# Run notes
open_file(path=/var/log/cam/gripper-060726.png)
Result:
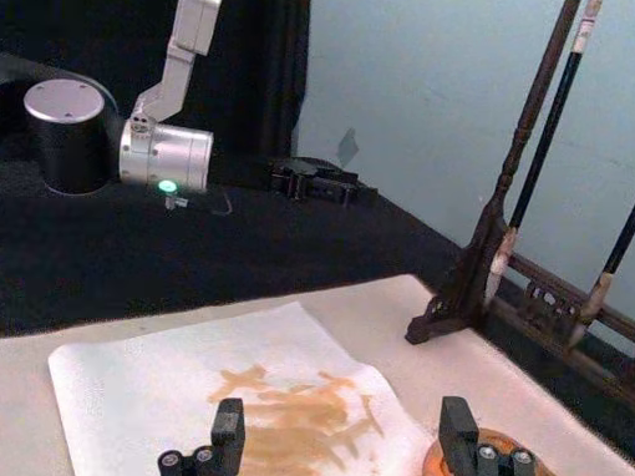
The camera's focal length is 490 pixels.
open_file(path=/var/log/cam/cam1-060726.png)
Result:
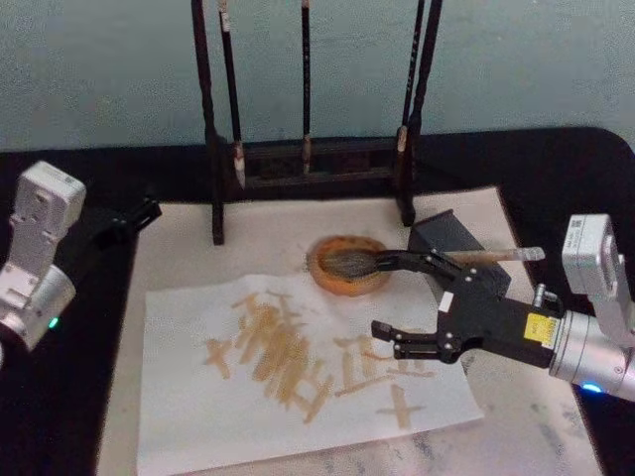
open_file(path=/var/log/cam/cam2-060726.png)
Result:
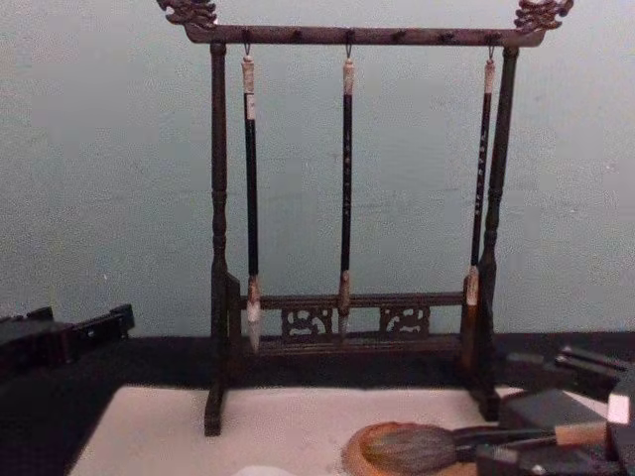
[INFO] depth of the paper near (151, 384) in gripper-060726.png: 0.368 m
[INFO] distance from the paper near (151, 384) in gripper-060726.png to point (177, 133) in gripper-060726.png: 0.207 m
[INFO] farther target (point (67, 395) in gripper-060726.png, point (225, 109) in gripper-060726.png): point (225, 109) in gripper-060726.png
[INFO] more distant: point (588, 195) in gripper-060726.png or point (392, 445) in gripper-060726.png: point (588, 195) in gripper-060726.png
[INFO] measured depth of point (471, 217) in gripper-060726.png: 0.672 m
